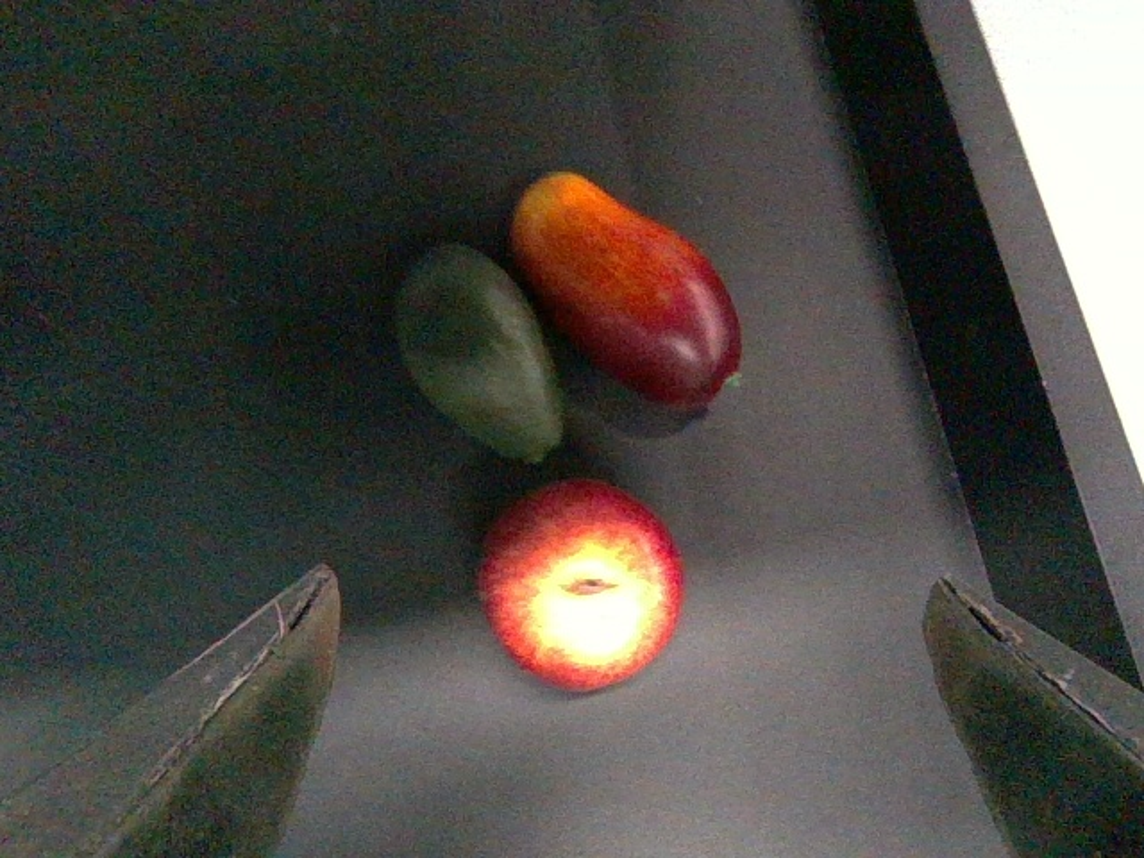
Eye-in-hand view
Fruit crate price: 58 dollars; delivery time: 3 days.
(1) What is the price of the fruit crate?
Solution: 58 dollars
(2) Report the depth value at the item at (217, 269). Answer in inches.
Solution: 13.2 inches
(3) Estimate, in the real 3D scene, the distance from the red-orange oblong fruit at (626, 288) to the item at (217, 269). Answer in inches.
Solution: 7.7 inches
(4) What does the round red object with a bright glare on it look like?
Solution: It looks like a red apple.
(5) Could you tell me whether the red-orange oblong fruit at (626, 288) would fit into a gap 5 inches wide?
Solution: Yes
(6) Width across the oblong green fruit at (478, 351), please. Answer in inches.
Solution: 2.3 inches
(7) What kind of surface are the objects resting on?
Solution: They are resting on a smooth, dark grey surface.
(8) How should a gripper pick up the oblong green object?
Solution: Close the fingers gently across its narrower width so that it doesn't roll or get squeezed too hard.
